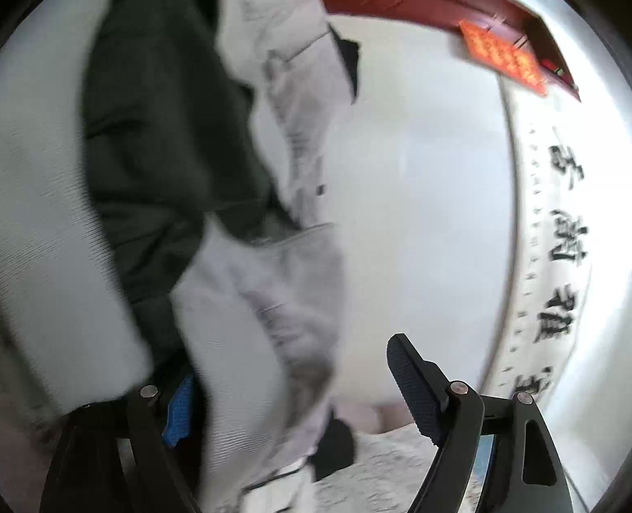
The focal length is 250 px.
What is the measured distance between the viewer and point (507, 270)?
0.816m

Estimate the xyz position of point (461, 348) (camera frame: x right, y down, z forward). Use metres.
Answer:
(0.599, 0.363, 0.859)

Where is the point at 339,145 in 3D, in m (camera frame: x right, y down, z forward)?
(0.083, -0.382, 0.804)

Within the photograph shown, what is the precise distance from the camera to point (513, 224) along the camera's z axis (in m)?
0.795

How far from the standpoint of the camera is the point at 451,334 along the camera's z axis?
854 millimetres

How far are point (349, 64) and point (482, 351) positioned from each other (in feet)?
3.983

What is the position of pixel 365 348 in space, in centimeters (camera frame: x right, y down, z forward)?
(18.3, 33.5, 87.1)

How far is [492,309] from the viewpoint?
0.836 meters

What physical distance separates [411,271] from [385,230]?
0.169 meters

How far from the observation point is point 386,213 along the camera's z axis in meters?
0.823

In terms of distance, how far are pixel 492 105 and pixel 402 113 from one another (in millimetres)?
471

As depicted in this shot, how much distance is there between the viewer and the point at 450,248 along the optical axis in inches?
32.32

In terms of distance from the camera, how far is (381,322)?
860 millimetres

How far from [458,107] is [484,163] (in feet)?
0.801

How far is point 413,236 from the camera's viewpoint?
0.824 meters

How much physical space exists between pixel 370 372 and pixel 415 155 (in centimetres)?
81.7

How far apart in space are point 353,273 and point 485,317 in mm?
599

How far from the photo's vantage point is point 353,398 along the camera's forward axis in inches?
35.16
